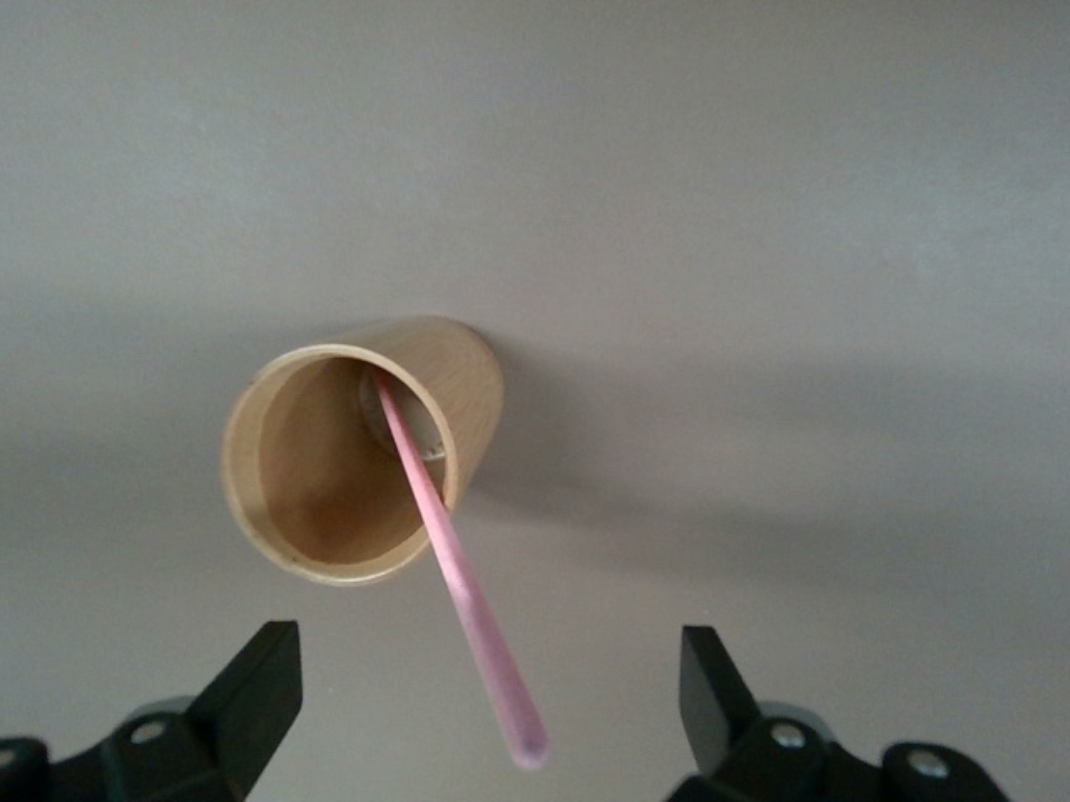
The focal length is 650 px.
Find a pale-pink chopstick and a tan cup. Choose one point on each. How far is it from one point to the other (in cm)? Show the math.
Pale-pink chopstick: pixel (510, 700), depth ≈ 14.6 cm
Tan cup: pixel (313, 477), depth ≈ 26.7 cm
Gap across the image ≈ 9.5 cm
Depth gap = 26.7 - 14.6 = 12.1 cm
Distance = sqrt(gap across the image^2 + depth gap^2) = sqrt(9.5^2 + 12.1^2) = 15.4 cm
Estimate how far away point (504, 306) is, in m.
0.32
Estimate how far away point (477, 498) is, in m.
0.34
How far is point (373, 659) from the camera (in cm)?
37.1
